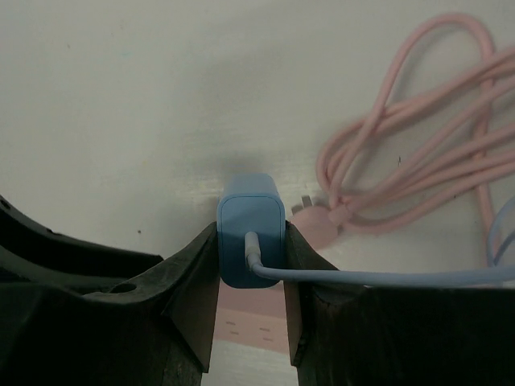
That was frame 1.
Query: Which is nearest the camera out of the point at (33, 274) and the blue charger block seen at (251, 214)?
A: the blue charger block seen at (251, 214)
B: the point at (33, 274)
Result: A
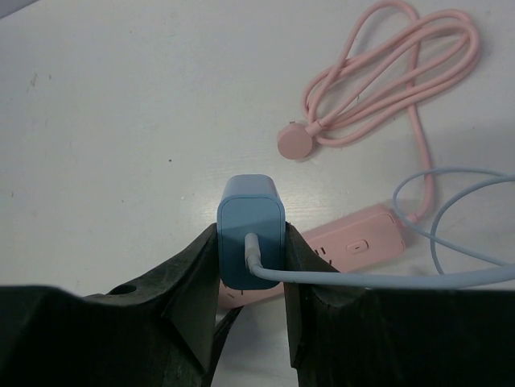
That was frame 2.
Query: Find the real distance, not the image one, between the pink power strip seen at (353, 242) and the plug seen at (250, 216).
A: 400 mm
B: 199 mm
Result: B
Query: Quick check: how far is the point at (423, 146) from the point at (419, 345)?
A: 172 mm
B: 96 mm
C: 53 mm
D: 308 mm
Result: D
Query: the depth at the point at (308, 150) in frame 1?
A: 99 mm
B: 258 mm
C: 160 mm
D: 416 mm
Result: B
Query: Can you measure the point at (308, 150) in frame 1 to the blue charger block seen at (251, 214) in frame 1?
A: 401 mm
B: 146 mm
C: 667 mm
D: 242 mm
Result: B
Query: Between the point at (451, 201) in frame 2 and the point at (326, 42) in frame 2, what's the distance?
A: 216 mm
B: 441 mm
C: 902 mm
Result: A
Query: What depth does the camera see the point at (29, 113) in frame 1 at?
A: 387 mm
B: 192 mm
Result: A
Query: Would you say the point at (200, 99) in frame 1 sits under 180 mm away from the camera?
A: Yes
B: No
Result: B
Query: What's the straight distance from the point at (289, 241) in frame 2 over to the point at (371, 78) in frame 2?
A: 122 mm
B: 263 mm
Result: B
